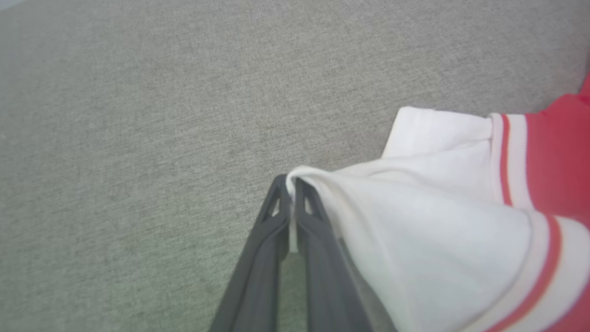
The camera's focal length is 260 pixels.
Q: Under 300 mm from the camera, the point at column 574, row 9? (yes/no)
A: Yes
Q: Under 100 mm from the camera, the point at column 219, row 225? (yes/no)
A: No
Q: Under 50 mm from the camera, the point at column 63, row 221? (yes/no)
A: No
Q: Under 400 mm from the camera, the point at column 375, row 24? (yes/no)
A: Yes
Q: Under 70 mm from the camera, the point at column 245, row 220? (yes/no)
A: No
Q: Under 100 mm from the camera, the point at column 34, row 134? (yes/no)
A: No
